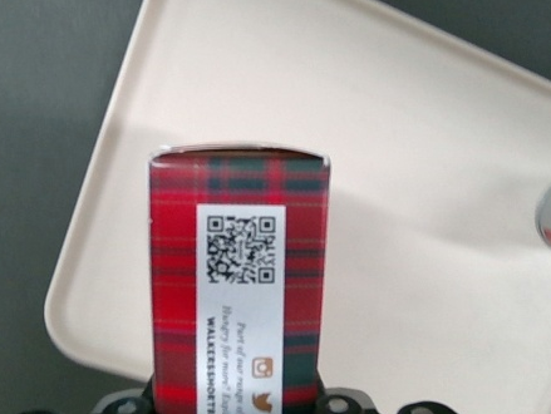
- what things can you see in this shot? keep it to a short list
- red plaid box, pale tray, gripper tips, edge of a silvery object, dark surface
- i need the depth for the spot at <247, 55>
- 281 millimetres
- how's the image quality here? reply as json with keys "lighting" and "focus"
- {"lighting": "fairly even, soft shadows", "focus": "slightly soft"}
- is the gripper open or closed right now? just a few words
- partly open, around the box
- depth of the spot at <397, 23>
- 286 millimetres
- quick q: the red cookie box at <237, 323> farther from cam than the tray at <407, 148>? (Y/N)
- N
